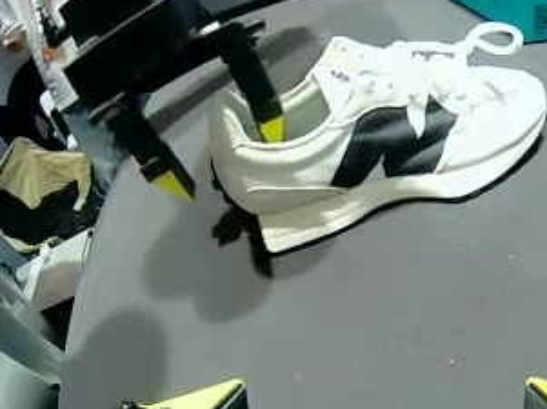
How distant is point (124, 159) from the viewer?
0.581 m

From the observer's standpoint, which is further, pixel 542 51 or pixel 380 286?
pixel 542 51

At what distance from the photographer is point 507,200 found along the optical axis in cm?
25.9

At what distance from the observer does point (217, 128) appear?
0.275 metres

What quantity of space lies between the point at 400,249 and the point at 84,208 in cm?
159.2

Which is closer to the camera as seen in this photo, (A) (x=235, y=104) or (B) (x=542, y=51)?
(A) (x=235, y=104)

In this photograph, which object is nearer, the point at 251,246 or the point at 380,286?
the point at 380,286

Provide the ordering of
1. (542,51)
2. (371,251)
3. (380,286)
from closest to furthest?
1. (380,286)
2. (371,251)
3. (542,51)

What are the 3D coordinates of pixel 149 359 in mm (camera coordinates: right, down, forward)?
(-109, 120, 290)

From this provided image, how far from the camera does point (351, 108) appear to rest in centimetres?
24.4

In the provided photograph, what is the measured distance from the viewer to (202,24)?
23.2 centimetres

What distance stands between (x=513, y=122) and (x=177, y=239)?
1.062ft

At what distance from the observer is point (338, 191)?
0.927 feet

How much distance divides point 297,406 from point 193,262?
0.171m

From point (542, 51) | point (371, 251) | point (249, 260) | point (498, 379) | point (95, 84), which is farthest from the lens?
point (542, 51)

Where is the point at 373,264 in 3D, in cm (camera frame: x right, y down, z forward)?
(7.1, 4.3, 26.9)

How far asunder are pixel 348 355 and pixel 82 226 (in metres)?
1.532

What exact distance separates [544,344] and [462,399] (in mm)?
61

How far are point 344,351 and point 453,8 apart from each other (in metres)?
0.637

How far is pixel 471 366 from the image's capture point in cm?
18.9

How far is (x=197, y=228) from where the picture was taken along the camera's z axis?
0.379m

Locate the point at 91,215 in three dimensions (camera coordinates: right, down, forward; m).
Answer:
(-0.796, 0.024, 1.539)

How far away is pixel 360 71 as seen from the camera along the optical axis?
0.244 meters
